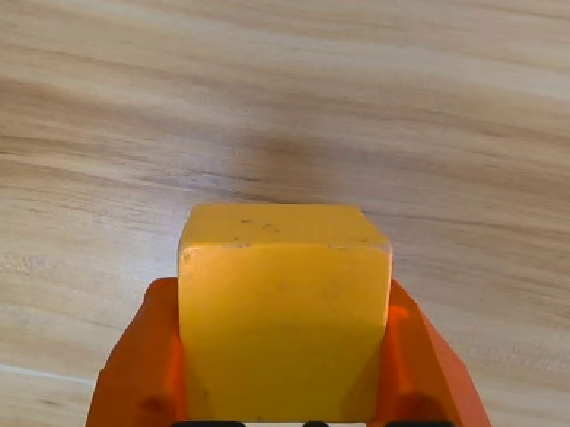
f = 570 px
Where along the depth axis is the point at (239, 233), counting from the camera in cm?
11.6
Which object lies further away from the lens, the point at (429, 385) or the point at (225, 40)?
point at (225, 40)
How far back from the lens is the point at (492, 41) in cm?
23.0
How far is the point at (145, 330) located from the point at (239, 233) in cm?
2.7
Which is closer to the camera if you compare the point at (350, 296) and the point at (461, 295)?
point at (350, 296)
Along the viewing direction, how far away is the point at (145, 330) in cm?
11.3
